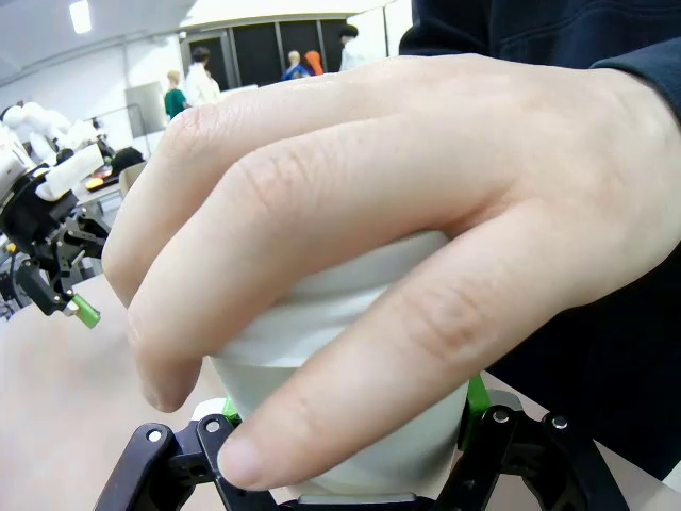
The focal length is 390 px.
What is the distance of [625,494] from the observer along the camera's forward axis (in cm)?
19.2

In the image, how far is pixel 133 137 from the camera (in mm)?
5421

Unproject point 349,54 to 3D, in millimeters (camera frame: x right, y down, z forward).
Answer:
(83, -1995, 3326)

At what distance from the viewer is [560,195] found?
6.8 cm

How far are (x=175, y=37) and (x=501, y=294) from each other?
7.046 metres

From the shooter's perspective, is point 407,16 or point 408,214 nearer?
point 408,214

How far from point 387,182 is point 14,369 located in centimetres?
66.4

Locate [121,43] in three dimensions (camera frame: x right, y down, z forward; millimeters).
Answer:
(-3519, -3550, 4787)

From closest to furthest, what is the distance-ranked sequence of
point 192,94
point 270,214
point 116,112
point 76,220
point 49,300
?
point 270,214 < point 49,300 < point 76,220 < point 192,94 < point 116,112

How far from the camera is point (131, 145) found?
17.814 ft

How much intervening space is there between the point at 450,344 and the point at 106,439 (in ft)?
1.324

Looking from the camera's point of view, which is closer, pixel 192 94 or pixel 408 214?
pixel 408 214

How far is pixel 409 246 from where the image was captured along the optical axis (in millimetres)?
75

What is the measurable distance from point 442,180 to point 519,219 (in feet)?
0.054

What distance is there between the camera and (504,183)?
7.0cm

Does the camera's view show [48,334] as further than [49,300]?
Yes

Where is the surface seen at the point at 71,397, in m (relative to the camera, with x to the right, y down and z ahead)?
(-0.336, 0.166, 0.380)

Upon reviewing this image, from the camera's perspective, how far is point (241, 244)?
6.5 centimetres

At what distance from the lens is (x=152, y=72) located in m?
5.277

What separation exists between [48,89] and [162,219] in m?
6.683

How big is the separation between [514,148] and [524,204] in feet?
0.040

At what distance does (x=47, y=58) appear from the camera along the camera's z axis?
3.879m

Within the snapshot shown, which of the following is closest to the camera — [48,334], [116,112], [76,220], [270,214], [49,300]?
[270,214]
